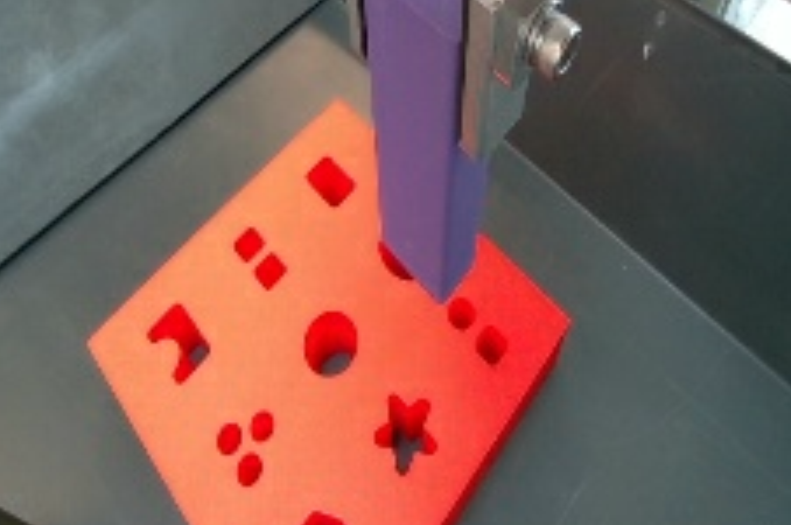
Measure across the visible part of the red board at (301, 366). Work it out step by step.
True size ≈ 22.9 cm
Endpoints: (182, 247), (452, 517)
Size in pixels = √((452 - 182)² + (517 - 247)²) = 382 px
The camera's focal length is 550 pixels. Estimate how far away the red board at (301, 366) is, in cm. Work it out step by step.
Distance = focal length × true size / size in pixels = 550 × 22.9 / 382 = 33.0 cm
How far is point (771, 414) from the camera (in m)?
0.375
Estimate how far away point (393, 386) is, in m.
0.339
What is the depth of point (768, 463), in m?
0.360
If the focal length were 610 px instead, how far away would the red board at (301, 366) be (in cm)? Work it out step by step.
Distance = focal length × true size / size in pixels = 610 × 22.9 / 382 = 36.6 cm
